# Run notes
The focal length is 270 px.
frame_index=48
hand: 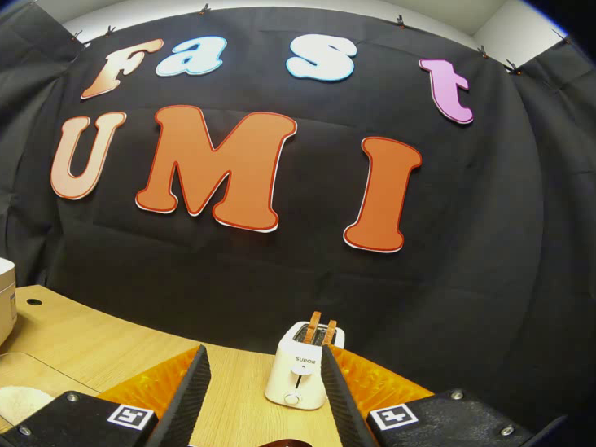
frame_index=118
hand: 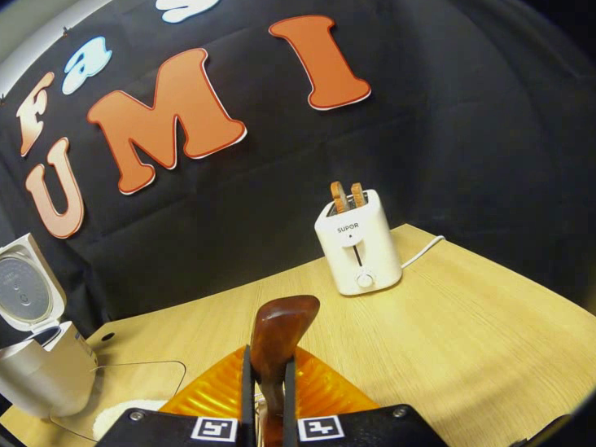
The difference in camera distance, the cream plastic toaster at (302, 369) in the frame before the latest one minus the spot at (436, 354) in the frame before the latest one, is -14 cm.
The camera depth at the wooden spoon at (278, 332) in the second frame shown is 10 cm.
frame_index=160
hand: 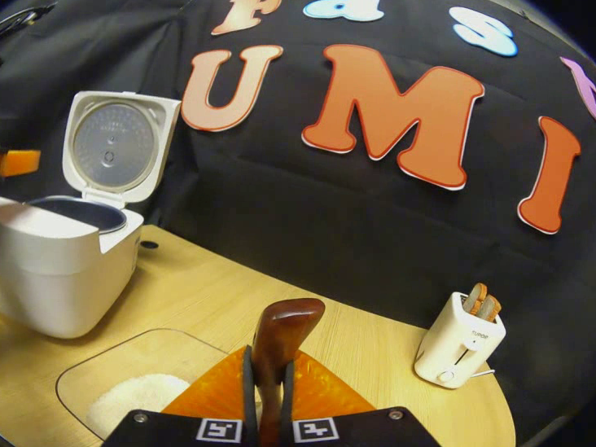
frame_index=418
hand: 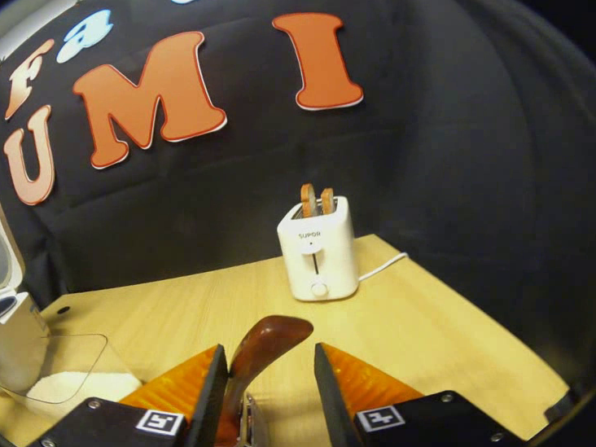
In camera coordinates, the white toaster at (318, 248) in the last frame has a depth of 40 cm.
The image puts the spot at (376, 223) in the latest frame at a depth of 63 cm.
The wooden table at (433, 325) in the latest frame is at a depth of 32 cm.
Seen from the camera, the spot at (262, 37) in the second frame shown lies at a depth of 46 cm.
